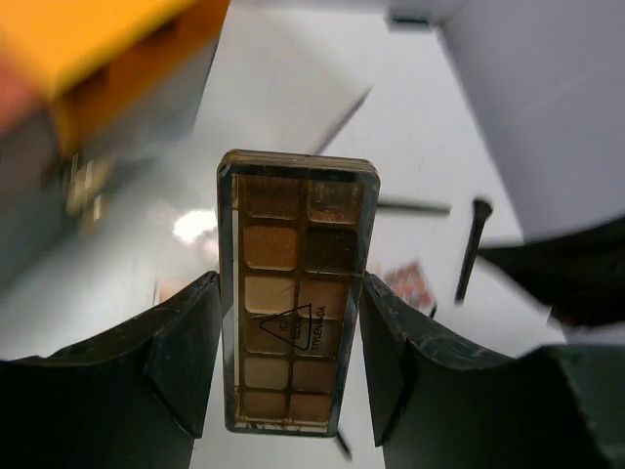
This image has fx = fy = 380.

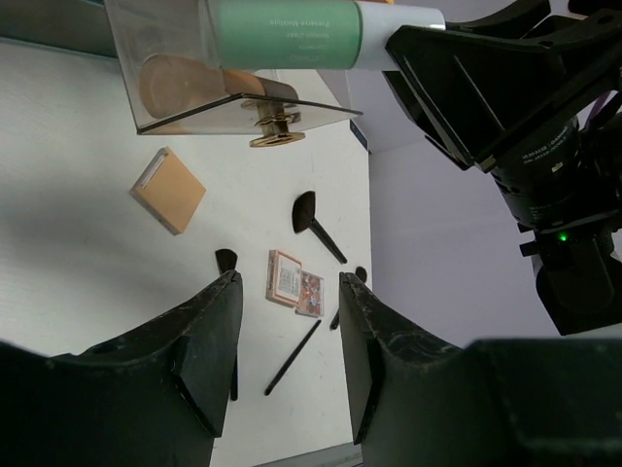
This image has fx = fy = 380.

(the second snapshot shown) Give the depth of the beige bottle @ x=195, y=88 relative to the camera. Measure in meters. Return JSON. {"estimate_m": 0.17}
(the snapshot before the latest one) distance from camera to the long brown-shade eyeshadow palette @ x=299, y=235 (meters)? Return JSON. {"estimate_m": 0.12}
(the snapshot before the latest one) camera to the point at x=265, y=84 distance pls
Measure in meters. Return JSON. {"estimate_m": 0.54}
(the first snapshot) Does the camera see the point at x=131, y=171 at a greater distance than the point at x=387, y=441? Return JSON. {"estimate": true}
